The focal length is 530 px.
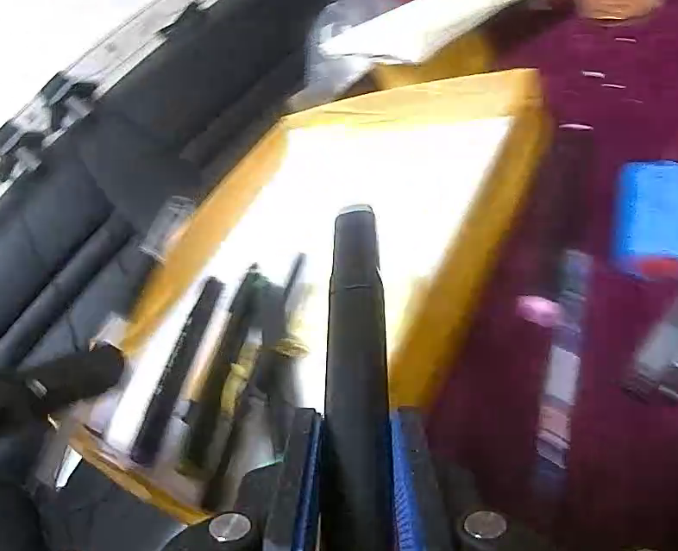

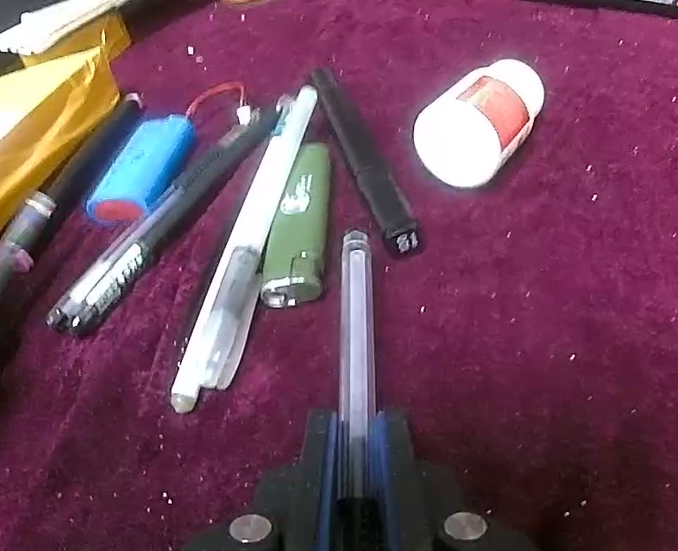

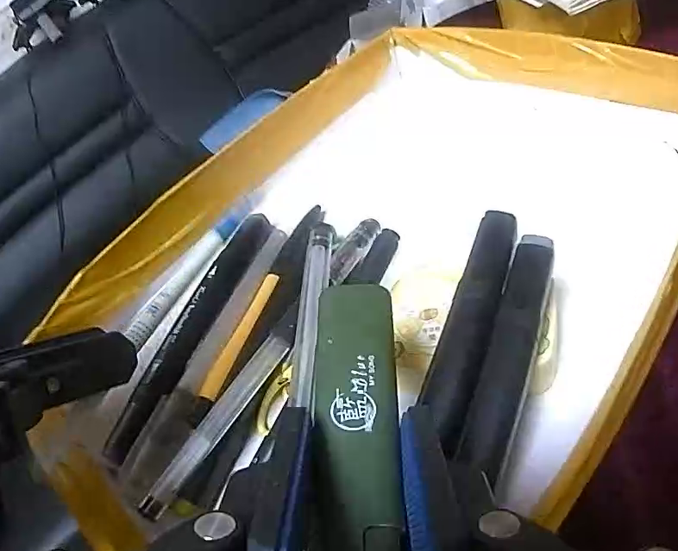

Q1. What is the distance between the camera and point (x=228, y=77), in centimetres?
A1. About 107.3 cm

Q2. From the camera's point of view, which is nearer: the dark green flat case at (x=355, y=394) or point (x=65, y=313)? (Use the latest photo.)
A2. The dark green flat case at (x=355, y=394)

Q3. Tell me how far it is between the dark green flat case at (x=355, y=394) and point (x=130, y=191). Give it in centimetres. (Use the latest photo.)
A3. About 100.5 cm

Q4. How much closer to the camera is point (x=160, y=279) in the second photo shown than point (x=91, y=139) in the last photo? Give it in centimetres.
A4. 78.1 cm

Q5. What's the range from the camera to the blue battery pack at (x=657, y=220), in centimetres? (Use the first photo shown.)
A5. About 21.1 cm

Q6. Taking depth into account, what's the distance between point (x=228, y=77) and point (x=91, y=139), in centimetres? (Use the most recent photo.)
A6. About 32.1 cm

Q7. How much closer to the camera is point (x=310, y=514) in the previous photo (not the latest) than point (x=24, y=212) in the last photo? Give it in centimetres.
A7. 86.5 cm

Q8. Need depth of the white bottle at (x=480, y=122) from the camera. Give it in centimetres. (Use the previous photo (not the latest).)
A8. About 17.6 cm

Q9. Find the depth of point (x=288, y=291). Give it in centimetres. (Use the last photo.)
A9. About 22.9 cm

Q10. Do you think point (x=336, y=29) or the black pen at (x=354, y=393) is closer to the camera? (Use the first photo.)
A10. The black pen at (x=354, y=393)

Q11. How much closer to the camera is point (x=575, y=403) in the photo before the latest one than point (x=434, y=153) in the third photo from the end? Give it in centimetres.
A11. 23.6 cm

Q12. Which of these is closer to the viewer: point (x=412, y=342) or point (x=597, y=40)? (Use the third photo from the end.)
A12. Point (x=412, y=342)

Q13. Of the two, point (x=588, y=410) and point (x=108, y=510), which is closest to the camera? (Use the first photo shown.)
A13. Point (x=588, y=410)

